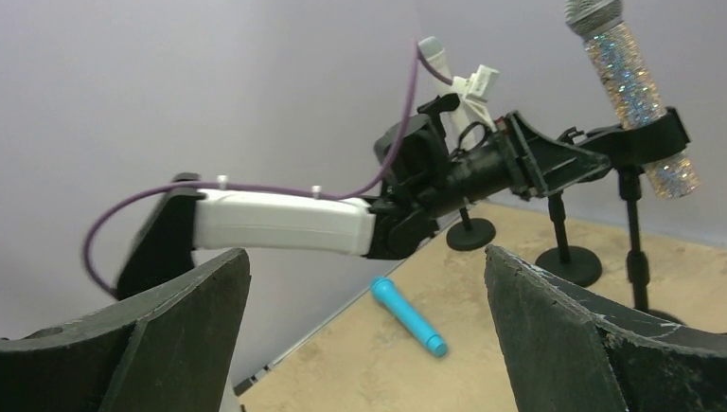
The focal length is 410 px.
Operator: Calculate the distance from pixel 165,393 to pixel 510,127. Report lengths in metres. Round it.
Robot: about 0.42 m
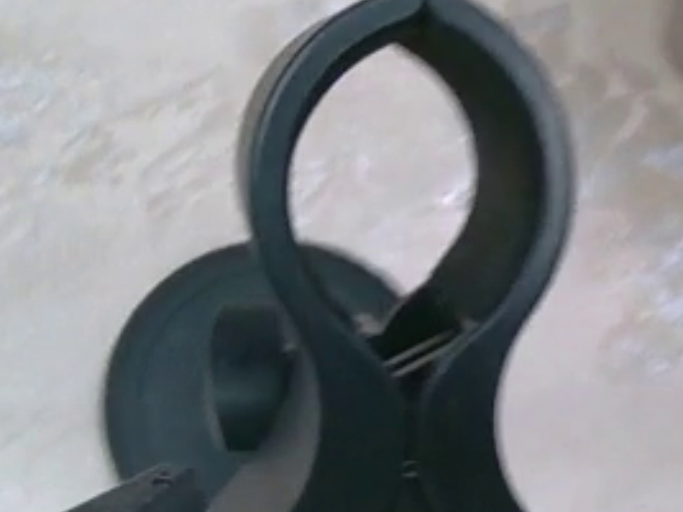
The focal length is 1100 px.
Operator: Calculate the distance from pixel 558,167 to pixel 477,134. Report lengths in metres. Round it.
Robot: about 0.02 m
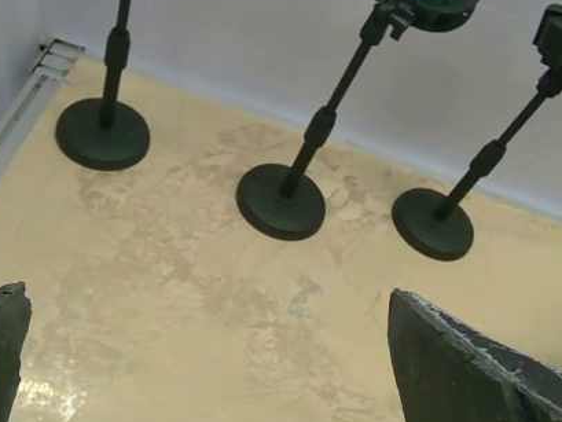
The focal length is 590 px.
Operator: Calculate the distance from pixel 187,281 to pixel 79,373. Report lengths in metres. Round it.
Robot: about 0.14 m
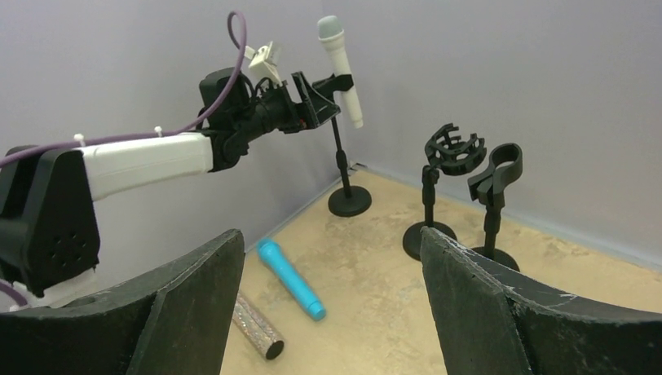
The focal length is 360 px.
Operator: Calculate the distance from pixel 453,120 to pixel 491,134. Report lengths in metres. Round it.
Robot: about 0.08 m
